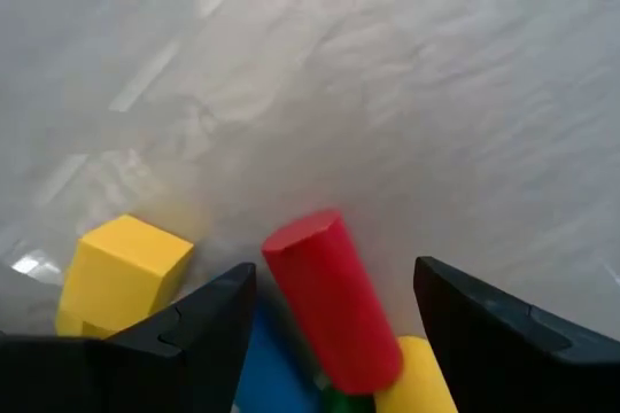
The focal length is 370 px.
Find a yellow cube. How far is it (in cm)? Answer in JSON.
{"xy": [130, 259], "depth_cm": 12.0}
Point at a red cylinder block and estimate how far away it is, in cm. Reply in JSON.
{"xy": [309, 250], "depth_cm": 11.9}
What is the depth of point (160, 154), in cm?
13.9
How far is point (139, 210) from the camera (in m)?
0.15
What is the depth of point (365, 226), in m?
0.14
